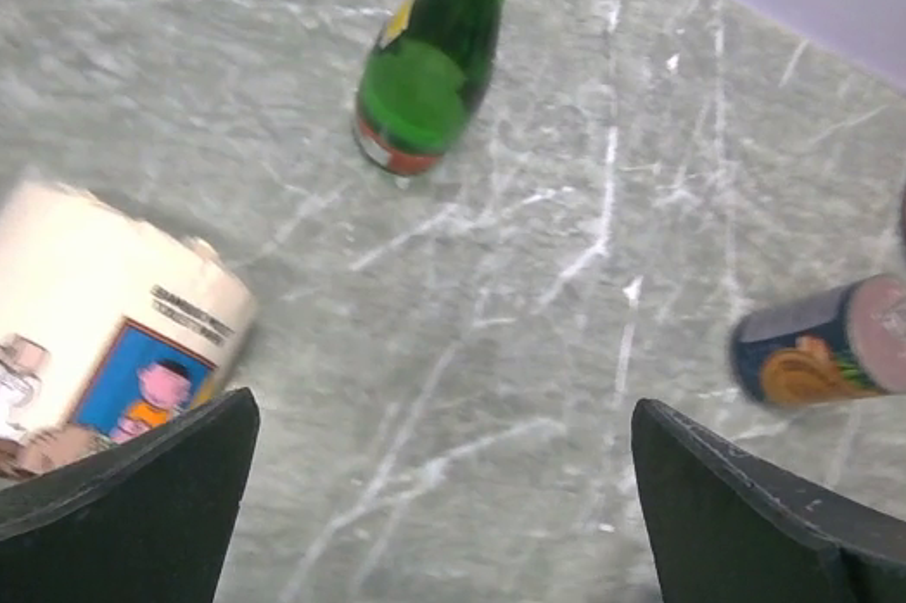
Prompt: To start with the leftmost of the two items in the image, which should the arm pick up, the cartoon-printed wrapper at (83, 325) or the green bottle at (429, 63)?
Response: the cartoon-printed wrapper

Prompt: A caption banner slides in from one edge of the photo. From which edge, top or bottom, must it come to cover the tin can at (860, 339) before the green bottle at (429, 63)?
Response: bottom

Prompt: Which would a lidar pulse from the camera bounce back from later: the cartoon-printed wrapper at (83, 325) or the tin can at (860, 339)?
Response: the tin can

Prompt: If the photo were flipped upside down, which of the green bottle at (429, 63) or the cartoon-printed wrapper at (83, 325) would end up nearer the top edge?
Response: the cartoon-printed wrapper

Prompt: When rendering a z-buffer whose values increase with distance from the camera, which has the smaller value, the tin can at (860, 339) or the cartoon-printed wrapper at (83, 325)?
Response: the cartoon-printed wrapper

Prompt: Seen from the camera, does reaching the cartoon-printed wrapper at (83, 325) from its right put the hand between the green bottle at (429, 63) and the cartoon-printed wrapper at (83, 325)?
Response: yes

